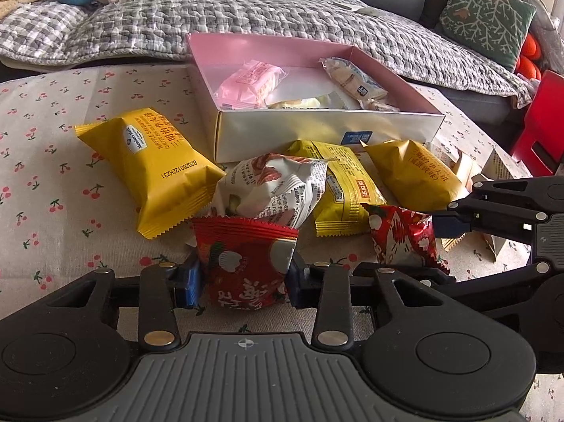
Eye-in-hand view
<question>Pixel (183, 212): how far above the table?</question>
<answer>Relative to the table, the height of pixel (183, 212) is 0.018 metres.</answer>
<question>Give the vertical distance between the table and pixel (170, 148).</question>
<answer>Pixel (170, 148) is 0.039 metres above the table.</answer>
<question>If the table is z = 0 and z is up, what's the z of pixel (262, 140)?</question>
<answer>Measured up from the table, pixel (262, 140) is at 0.024 metres.</answer>
